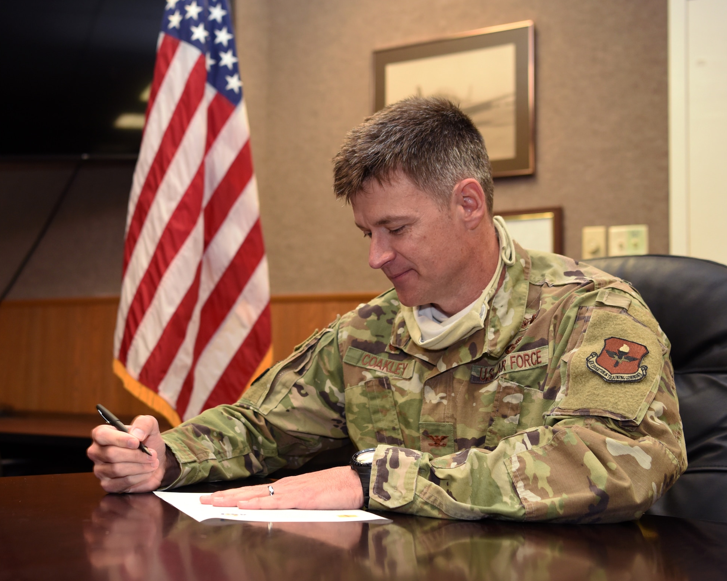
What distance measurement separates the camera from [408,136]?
1.32 metres

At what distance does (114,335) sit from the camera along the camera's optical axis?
8.54 feet

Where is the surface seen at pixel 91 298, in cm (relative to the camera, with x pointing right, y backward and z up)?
(-124, -324, -4)

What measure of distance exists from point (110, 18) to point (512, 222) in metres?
1.83

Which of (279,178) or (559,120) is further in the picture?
(279,178)

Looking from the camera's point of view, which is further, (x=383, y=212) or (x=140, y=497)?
(x=383, y=212)

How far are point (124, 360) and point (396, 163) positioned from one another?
4.80 feet

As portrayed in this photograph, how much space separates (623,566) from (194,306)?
6.15ft

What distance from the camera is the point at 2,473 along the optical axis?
8.07ft

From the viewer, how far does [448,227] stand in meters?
1.33

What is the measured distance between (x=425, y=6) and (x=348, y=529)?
269 cm

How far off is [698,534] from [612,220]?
78.0 inches

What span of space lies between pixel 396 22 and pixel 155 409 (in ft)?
6.36

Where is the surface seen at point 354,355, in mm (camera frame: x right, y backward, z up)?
(-18, -1459, -133)

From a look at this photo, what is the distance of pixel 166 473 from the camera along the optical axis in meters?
1.17

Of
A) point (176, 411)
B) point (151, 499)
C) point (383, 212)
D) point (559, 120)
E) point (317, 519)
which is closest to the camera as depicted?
point (317, 519)

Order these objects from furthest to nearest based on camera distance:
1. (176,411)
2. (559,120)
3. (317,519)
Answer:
(559,120), (176,411), (317,519)

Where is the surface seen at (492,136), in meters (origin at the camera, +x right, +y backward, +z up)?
(0.52, -2.87, 0.62)

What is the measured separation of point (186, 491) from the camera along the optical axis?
45.6 inches

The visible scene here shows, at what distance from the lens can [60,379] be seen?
3270 mm

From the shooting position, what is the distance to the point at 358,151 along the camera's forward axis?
1.32 metres

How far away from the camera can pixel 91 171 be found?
10.8 feet
